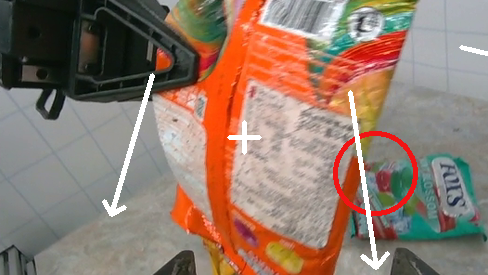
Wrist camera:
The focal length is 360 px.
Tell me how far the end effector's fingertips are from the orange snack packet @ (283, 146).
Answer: approximately 2.2 inches
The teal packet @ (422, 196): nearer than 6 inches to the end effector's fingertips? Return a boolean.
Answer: false
